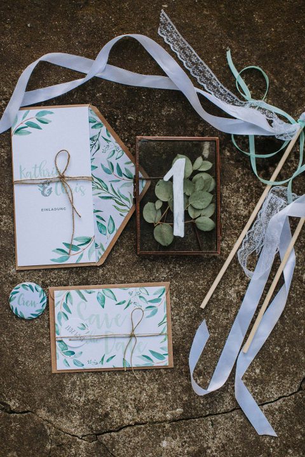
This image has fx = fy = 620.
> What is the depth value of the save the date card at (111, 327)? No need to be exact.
~84 cm
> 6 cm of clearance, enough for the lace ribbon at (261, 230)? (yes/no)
yes
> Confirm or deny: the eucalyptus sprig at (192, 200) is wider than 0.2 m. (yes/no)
no
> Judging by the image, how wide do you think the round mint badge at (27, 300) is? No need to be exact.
~5 cm
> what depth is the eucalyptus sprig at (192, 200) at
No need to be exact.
~81 cm
